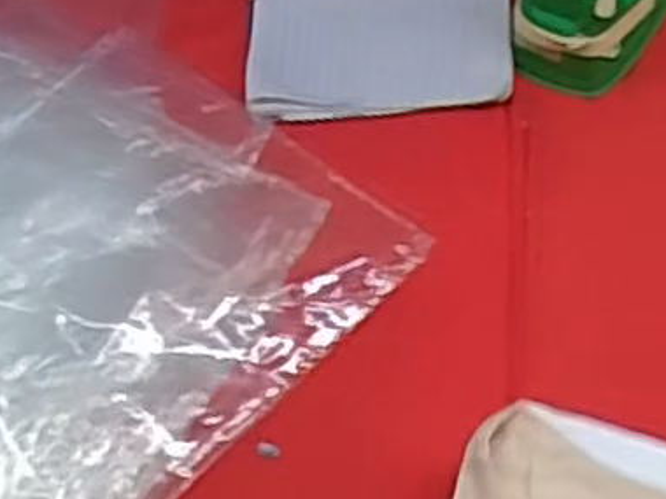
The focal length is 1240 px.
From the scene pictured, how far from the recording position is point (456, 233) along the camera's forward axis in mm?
594

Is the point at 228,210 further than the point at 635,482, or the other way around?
the point at 228,210

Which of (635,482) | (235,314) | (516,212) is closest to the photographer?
(635,482)

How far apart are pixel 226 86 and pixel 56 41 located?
0.301ft

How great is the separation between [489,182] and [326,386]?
12.7 centimetres

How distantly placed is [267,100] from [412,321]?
14.0 cm

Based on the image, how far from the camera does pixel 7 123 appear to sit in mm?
628

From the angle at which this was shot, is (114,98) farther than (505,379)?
Yes

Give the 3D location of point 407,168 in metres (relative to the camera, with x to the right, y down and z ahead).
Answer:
(0.037, -0.040, 0.607)

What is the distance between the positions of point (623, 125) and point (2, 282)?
30.9cm

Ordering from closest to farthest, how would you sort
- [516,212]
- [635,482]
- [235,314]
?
[635,482]
[235,314]
[516,212]

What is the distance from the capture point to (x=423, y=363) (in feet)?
1.861

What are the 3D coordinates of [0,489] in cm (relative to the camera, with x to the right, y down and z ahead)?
(-14.2, 10.3, 55.0)

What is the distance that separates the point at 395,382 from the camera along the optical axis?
0.565m

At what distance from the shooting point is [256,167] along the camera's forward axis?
618 mm

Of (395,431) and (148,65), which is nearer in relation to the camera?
(395,431)

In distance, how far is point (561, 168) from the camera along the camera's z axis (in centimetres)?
59.6

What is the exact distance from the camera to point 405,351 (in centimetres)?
57.0

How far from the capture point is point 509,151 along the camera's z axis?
602 mm

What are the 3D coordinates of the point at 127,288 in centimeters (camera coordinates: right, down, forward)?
(-9.6, 1.8, 58.8)

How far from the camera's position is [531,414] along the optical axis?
1.579ft

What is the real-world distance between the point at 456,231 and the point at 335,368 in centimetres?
8.9

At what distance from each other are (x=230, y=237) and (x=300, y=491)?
0.128 meters
